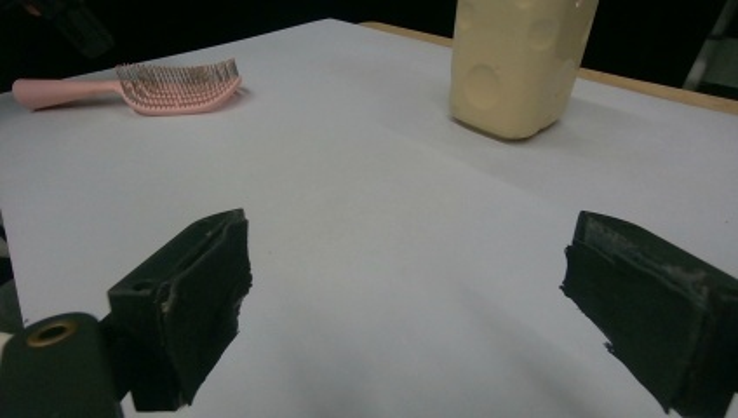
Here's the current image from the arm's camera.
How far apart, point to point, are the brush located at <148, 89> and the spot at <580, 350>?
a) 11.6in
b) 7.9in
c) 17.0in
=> c) 17.0in
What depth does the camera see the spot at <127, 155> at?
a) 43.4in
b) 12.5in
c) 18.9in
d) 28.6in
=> b) 12.5in
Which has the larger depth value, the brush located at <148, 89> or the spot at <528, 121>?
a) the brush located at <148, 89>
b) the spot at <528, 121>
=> a) the brush located at <148, 89>
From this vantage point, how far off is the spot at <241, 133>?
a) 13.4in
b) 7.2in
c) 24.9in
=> a) 13.4in
